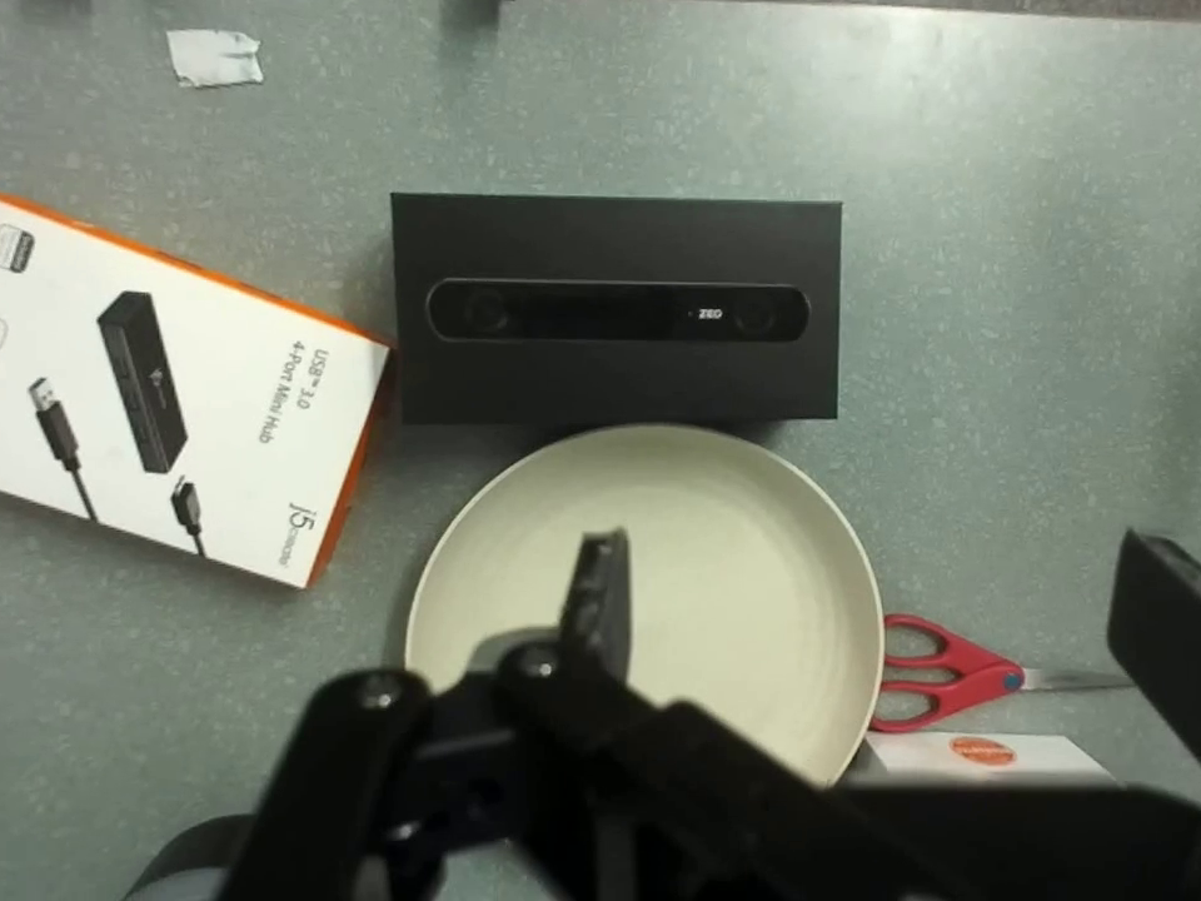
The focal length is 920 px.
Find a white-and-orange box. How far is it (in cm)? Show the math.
Position in the image: (158, 396)
Edge pixels: (95, 518), (179, 260)
Size in the image = √((179 − 95)² + (518 − 260)²) = 271 px
Physical size ≈ 12.6 cm
Distance from the camera = focal length × physical size ÷ size in the image = 920 × 12.6 ÷ 271 = 42.8 cm
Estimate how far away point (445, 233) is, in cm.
41.2
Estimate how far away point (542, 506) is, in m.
0.49
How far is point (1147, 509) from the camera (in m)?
0.55
